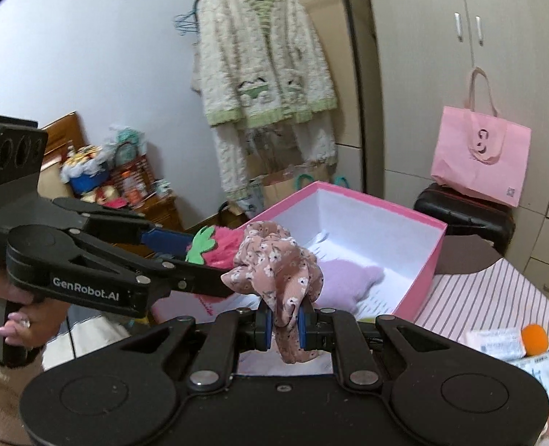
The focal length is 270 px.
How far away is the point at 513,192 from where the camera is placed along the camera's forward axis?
55.2cm

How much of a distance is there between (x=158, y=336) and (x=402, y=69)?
3.338 ft

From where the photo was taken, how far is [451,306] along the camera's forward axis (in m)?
0.289

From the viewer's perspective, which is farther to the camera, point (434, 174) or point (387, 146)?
point (387, 146)

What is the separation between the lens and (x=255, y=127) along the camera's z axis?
98.3 cm

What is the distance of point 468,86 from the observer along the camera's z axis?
0.619 metres

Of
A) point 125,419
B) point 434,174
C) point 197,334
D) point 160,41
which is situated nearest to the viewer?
point 125,419

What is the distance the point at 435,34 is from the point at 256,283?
0.970m

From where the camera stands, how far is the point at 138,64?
1105mm

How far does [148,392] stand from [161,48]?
1.578 meters

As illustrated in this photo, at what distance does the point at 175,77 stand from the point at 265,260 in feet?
4.962

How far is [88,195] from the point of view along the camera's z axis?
1.032 metres

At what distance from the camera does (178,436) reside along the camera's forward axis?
0.036 meters

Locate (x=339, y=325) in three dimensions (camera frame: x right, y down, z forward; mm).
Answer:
(22, 35, 85)

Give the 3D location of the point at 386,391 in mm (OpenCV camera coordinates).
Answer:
(25, 38, 49)

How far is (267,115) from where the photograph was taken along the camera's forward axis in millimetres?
962

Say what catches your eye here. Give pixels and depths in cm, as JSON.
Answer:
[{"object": "lilac plush", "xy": [347, 278], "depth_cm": 32.5}, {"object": "striped cloth", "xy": [497, 294], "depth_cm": 28.3}, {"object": "floral scrunchie", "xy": [280, 269], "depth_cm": 11.7}]

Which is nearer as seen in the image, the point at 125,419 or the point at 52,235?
the point at 125,419
